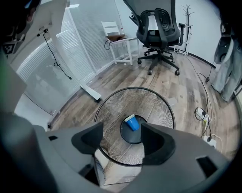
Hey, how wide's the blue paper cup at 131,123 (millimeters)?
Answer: 59 mm
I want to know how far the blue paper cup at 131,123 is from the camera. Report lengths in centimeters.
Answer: 32.2 cm
